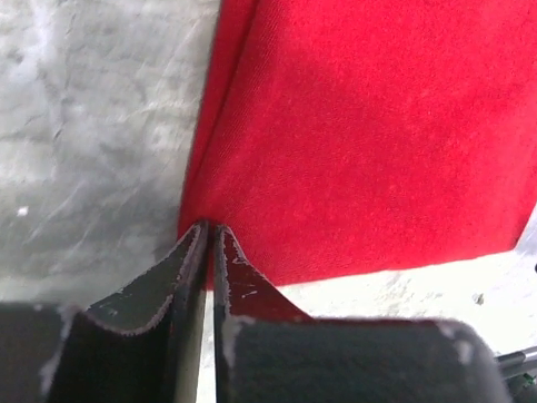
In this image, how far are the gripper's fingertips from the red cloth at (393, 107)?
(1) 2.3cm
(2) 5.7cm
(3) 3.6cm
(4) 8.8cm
4
